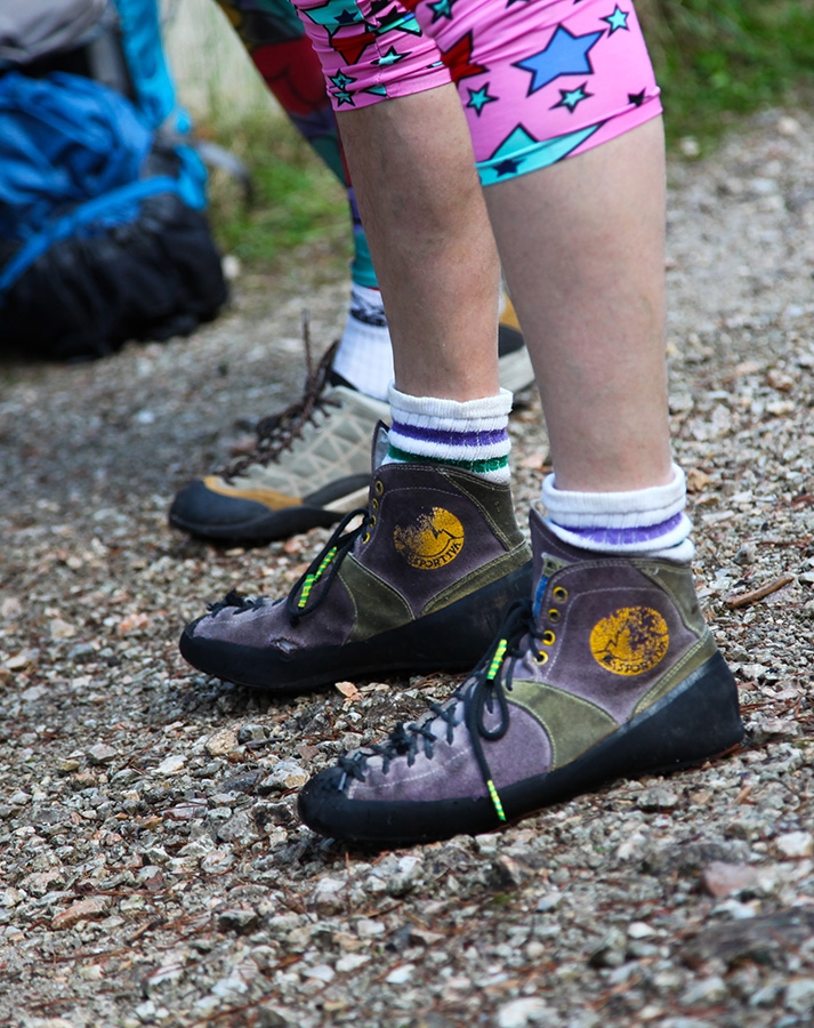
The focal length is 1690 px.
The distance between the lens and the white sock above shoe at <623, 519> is 96.1 cm.
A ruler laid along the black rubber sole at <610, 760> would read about 25.7 cm.
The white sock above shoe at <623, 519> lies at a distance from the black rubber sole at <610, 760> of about 14.8 cm.
